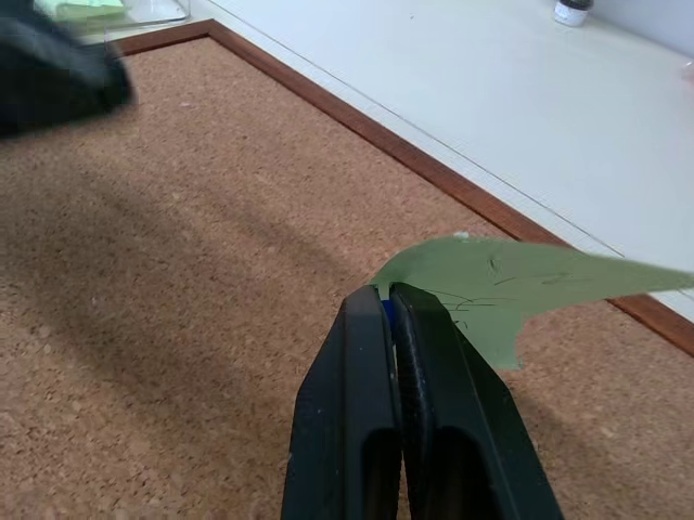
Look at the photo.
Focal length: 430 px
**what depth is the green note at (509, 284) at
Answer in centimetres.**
About 9.8 cm

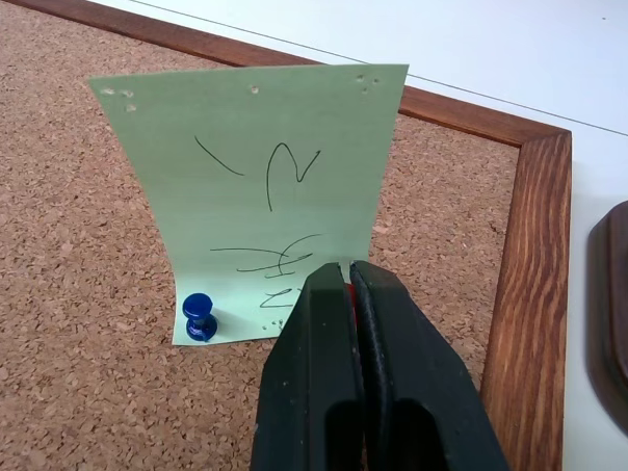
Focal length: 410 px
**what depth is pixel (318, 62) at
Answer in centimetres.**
About 18.6 cm

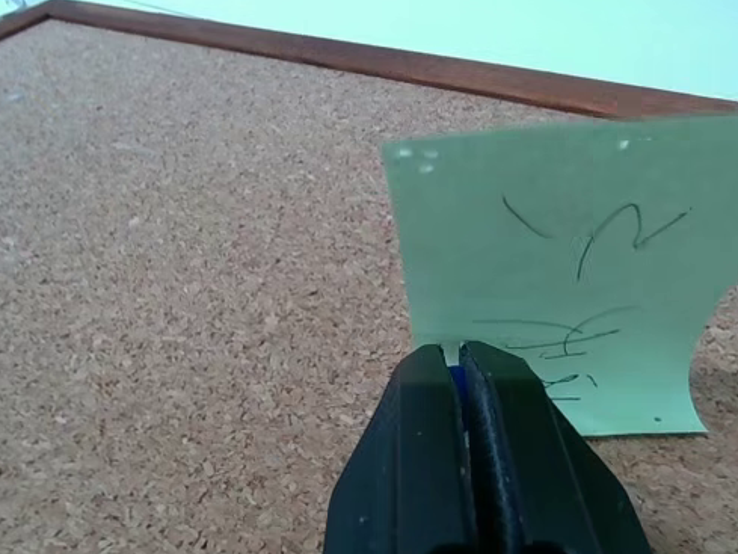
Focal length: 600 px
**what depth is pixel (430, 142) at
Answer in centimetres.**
About 7.7 cm

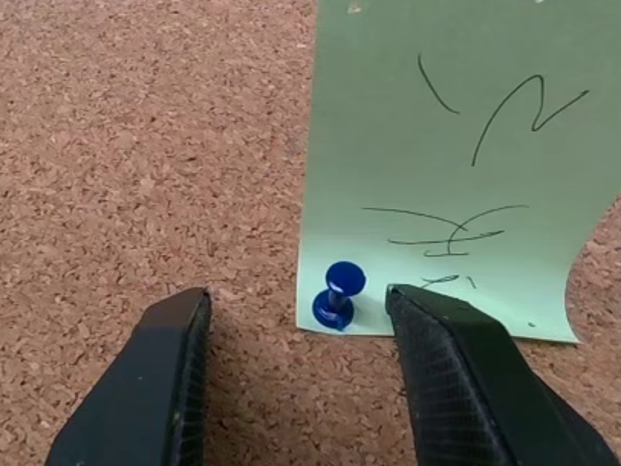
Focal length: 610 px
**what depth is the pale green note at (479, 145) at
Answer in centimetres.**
About 9.3 cm

